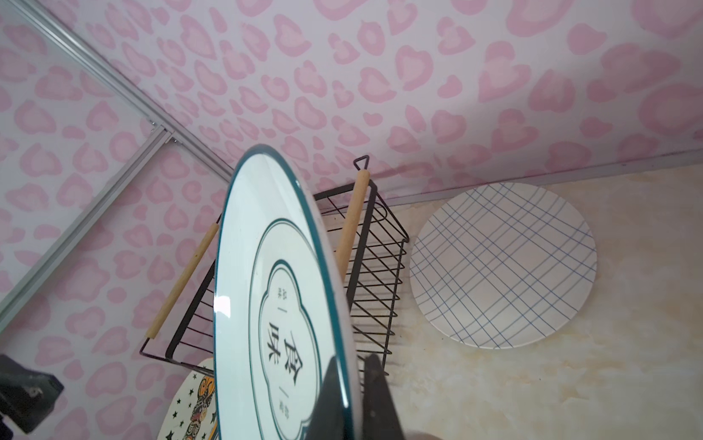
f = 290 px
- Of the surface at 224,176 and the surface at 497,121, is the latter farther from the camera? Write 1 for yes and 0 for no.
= 0
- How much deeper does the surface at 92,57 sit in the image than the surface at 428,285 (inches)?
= 6.1
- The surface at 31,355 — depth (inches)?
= 22.3
